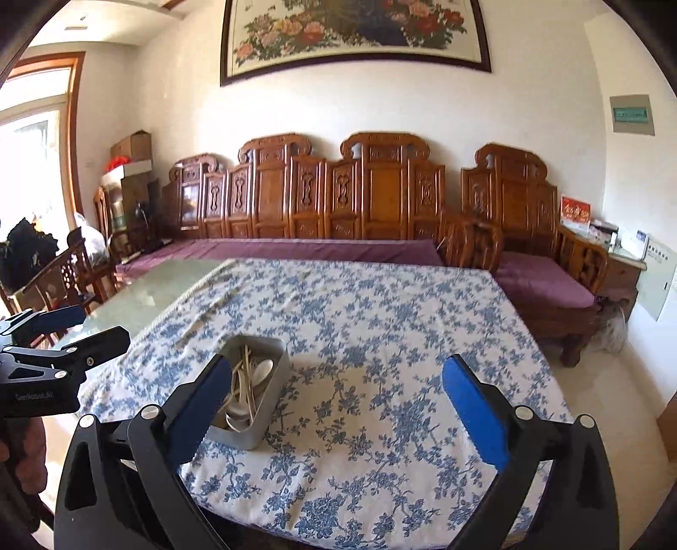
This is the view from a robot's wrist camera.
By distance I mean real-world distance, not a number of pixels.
the spot at pixel column 137, row 217 to the spot at pixel column 449, row 81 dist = 2.33m
the spot at pixel column 449, row 81 depth (from camera) = 1.08m
the spot at pixel column 444, row 209 depth value = 1.32m
camera range to the spot at pixel column 213, row 248 = 1.49m
the spot at pixel column 334, row 98 z-depth = 1.28m
depth of the spot at pixel column 478, row 169 = 1.24m
camera range to the spot at pixel column 137, row 217 = 1.51m
camera depth of the spot at pixel column 167, row 171 = 1.67m
